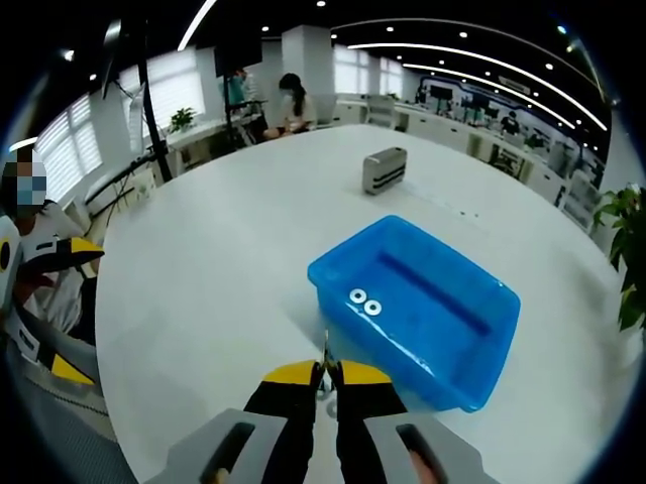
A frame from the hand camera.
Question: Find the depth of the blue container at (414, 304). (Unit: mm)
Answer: 195

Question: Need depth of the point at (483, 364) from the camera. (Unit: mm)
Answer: 120

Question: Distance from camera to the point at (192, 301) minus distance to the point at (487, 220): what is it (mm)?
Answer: -107

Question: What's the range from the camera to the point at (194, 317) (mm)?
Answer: 188

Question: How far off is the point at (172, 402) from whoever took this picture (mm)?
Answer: 120

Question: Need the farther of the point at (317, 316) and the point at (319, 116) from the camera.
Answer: point at (319, 116)

